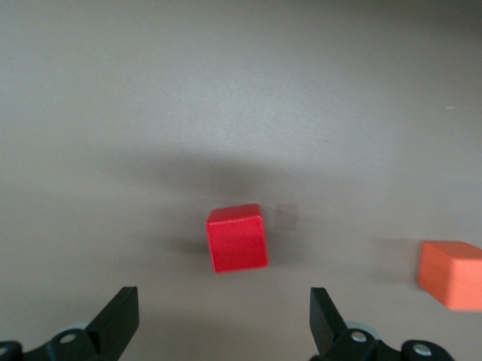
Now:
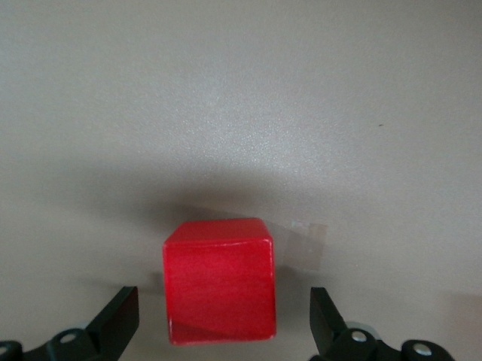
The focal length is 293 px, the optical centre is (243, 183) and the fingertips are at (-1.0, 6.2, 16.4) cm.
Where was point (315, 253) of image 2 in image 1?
[292, 221]
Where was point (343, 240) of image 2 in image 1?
[309, 212]
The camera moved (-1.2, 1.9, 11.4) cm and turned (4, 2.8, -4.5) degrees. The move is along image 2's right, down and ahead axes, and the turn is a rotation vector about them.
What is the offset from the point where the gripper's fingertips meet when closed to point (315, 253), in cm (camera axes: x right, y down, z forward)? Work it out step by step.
In image 1: (292, 221)
Lens distortion: small
With the camera's turn undone = (292, 221) rotated by (-4, -2.8, 4.5) degrees = (274, 245)
Shift in x = 274 − 315 = -41 px
Pixels from centre = 274 − 243 = 31 px
Depth = (focal length × move right − pixels from centre × move ahead) / shift = (293 × (-1.2) − 31 × 11.4) / (-41) = (-351.6 − 353.4) / (-41) = -705 / (-41) = 17.2 cm
Right of the camera = (x − centre x) × depth / focal length = (315 − 243) × 17.2 / 293 = 4.2 cm
Down from the camera = (y − centre y) × depth / focal length = (253 − 183) × 17.2 / 293 = 4.1 cm
From the fingertips = (right, down, depth) − fingertips = (4.2, 4.1, 17.2) − (-1.0, 6.2, 16.4) = (5.2, -2.1, 0.8) cm
Would the fingertips close on that exact spot? no
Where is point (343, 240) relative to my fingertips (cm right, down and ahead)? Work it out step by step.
In image 1: (309, 212)
Lens distortion: small
With the camera's turn undone = (309, 212) rotated by (-4, -2.8, 4.5) degrees = (291, 237)
Shift in x = 291 − 343 = -52 px
Pixels from centre = 291 − 243 = 48 px
Depth = (focal length × move right − pixels from centre × move ahead) / shift = (293 × (-1.2) − 48 × 11.4) / (-52) = (-351.6 − 547.2) / (-52) = -898.8 / (-52) = 17.3 cm
Right of the camera = (x − centre x) × depth / focal length = (343 − 243) × 17.3 / 293 = 5.9 cm
Down from the camera = (y − centre y) × depth / focal length = (240 − 183) × 17.3 / 293 = 3.4 cm
From the fingertips = (right, down, depth) − fingertips = (5.9, 3.4, 17.3) − (-1.0, 6.2, 16.4) = (6.9, -2.8, 0.9) cm
Would the fingertips close on that exact spot? no
